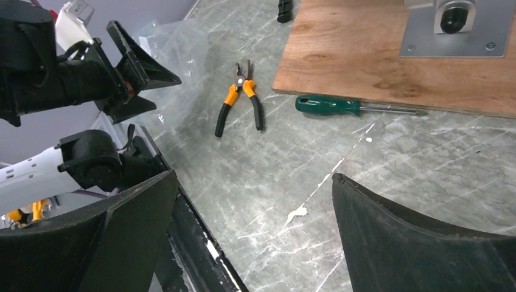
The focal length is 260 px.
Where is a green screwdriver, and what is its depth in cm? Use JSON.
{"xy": [316, 104], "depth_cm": 35.6}
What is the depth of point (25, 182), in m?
0.372
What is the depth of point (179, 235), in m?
0.437
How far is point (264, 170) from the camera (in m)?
0.394
